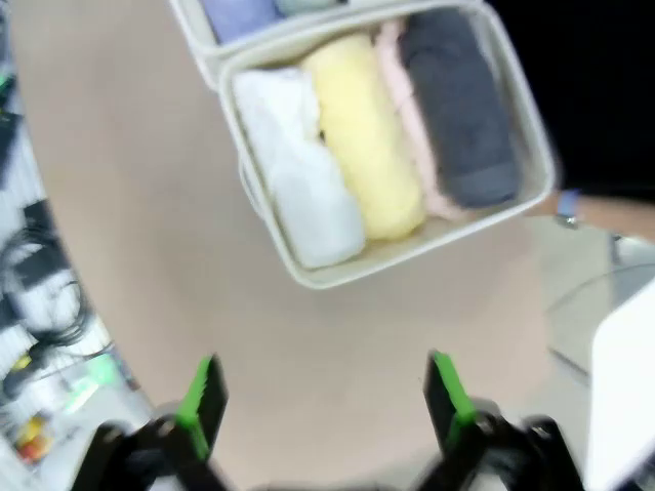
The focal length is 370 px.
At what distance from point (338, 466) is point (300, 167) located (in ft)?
1.499

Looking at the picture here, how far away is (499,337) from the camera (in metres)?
0.504

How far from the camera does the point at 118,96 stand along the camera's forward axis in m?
0.392

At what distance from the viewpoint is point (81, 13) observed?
36.1 centimetres

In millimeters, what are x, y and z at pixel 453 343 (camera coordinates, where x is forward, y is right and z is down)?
(495, 179, 139)

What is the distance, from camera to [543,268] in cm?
149.7

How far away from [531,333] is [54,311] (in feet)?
2.729

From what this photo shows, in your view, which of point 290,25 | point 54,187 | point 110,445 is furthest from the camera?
point 54,187

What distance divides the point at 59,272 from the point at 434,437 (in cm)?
69.8

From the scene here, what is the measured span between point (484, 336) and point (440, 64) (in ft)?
1.247

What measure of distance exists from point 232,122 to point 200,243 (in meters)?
0.188

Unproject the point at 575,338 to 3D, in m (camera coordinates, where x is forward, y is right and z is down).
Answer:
(1.593, 1.292, 0.479)

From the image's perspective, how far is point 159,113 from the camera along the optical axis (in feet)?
1.320

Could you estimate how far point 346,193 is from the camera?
36.5 centimetres

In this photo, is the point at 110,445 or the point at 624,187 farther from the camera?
the point at 624,187

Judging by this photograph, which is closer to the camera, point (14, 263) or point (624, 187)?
point (624, 187)

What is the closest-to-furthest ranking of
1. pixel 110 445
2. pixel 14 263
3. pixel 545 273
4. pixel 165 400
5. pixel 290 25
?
pixel 110 445 → pixel 290 25 → pixel 165 400 → pixel 14 263 → pixel 545 273

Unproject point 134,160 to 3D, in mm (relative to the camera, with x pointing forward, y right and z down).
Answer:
(408, -237, -106)

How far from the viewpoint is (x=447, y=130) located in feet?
1.054

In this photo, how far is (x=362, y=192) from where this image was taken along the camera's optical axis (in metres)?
0.370

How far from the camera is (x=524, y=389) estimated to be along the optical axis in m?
0.532

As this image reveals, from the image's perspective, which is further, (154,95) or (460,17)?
(154,95)

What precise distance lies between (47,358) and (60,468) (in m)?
0.256
